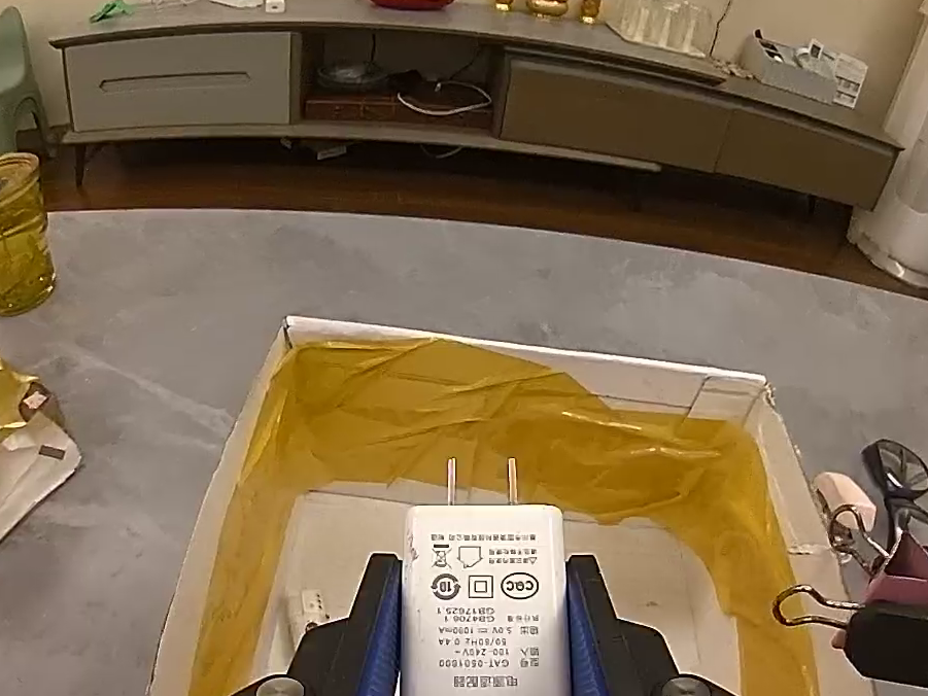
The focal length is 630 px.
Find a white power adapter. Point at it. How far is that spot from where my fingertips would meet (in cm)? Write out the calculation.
Where the fingertips would meet: pixel (480, 573), depth ≈ 13.1 cm
White power adapter: pixel (483, 572), depth ≈ 10.9 cm
Ahead = object depth − fingertip depth = 10.9 − 13.1 = -2.2 cm
Right of the fingertips ≈ 0.1 cm
Down from the fingertips ≈ -0.6 cm
Straight-line distance = √(ahead² + right² + down²) = √((-2.2)² + 0.1² + (-0.6)²) = 2.3 cm
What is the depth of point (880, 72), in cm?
159.0
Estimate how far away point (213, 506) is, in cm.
19.9
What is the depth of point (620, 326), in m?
0.493
